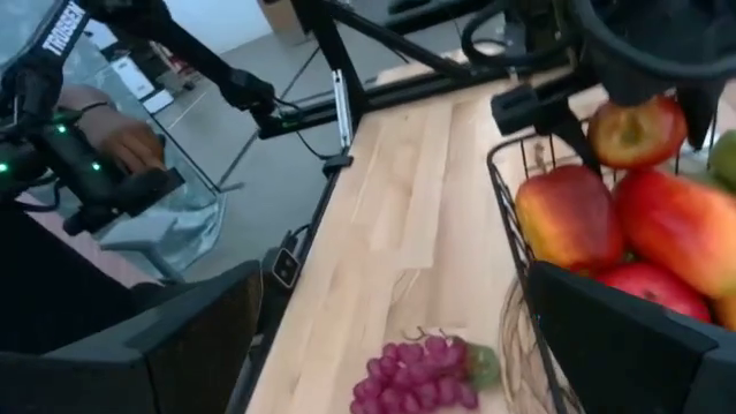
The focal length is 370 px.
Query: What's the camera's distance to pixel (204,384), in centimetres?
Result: 7.4 centimetres.
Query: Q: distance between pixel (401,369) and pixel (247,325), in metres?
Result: 0.272 metres.
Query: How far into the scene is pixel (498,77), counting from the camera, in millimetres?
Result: 683 millimetres.
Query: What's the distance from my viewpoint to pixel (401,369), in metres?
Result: 0.331 metres.
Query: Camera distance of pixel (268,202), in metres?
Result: 2.293 metres.
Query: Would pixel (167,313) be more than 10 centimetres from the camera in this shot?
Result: Nope.
